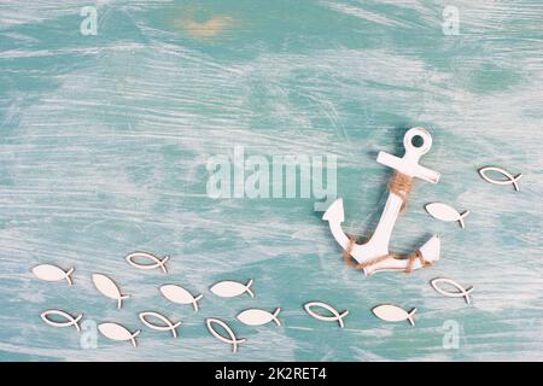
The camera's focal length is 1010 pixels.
Prompt: Let me check the distance from the small fish shape near (328, 309) to the white wooden anchor near (390, 212).
Response: 9 cm.

Prompt: Roughly how far is point (77, 33) from point (234, 157) in the actual scene?
Response: 16 cm.

Prompt: is the white wooden anchor near (390, 212) further away than 60 cm from cam
Response: Yes.

Prompt: Depth of the small fish shape near (328, 309) from the viewer?
Response: 81 cm.

Prompt: Give the depth of point (474, 139) relative to the camera.
Response: 81 cm.

Prompt: Tell me if point (234, 157) is beyond 100 cm from the camera.
Response: No.

